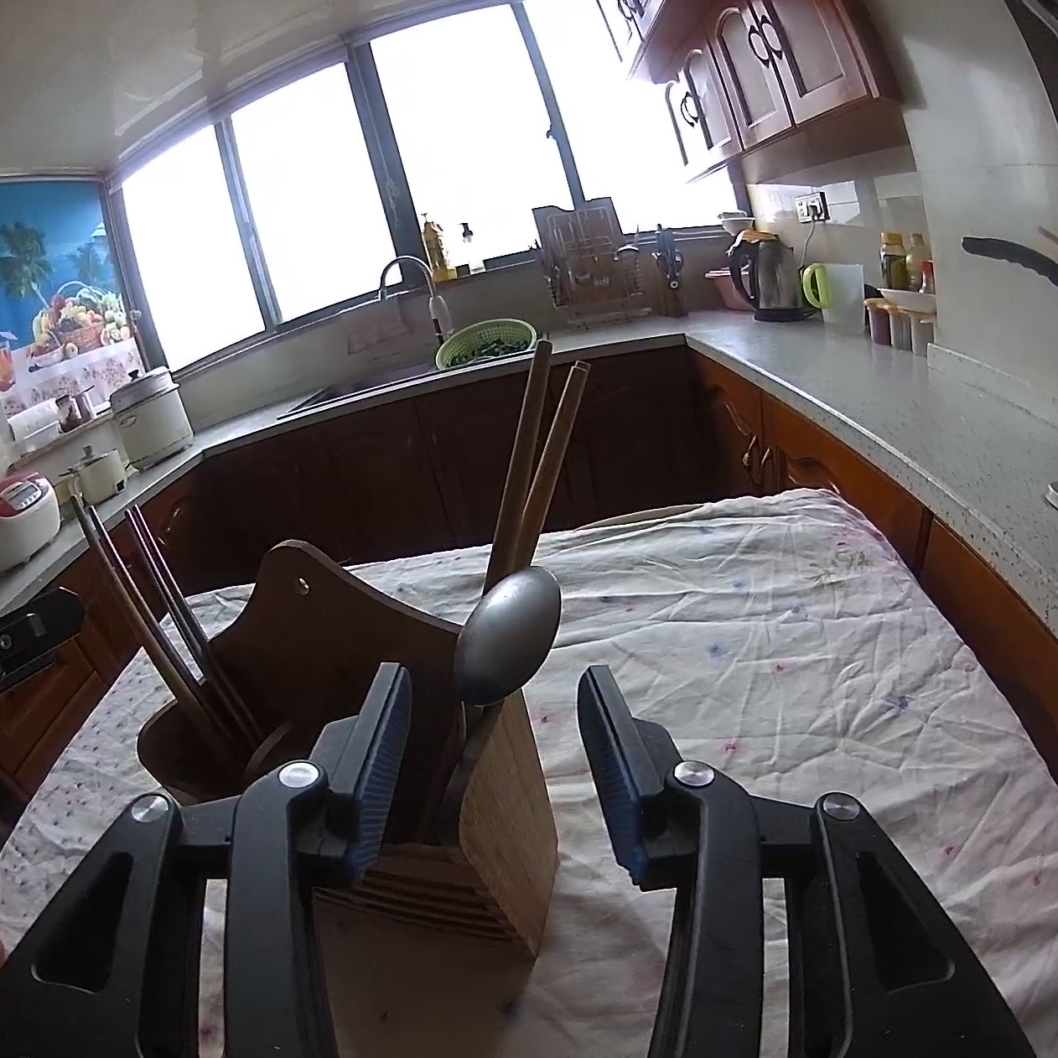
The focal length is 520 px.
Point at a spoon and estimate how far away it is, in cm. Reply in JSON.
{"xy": [508, 635], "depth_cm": 10.9}
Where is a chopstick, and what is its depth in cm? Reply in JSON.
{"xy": [508, 548], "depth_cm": 13.7}
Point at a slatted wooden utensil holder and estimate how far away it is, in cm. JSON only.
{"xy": [470, 836], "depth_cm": 12.2}
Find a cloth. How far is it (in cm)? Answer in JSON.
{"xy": [769, 628], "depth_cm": 31.7}
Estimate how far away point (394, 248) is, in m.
1.742
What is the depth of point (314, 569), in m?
0.170
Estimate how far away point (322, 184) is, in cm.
162.4
